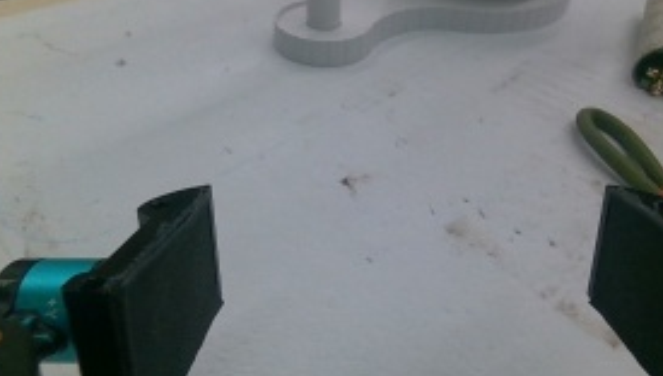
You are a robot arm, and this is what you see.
### Check whether the spot at [362, 336] lies at a greater depth than the spot at [628, 143].
No.

### Let me know the depth of the spot at [437, 300]. Use a full sentence.
The range from the camera to the spot at [437, 300] is 183 millimeters.

### Could you check which is nearer to the camera, the spot at [454, 213] or the spot at [155, 51]? Use a full sentence.
Of the spot at [454, 213] and the spot at [155, 51], nearest the camera position is the spot at [454, 213].

### How far back from the lens is the spot at [572, 304]? Use a full sentence.
The estimated depth of the spot at [572, 304] from the camera is 182 millimeters.

### What's the z-distance of the spot at [75, 131] from the camera? Use a full sentence.
The distance from the camera to the spot at [75, 131] is 250 millimeters.

### Find the real distance, not the image one, between the spot at [437, 300] and the spot at [454, 213]. Use a full sentence.
The 3D distance between the spot at [437, 300] and the spot at [454, 213] comes to 46 millimeters.

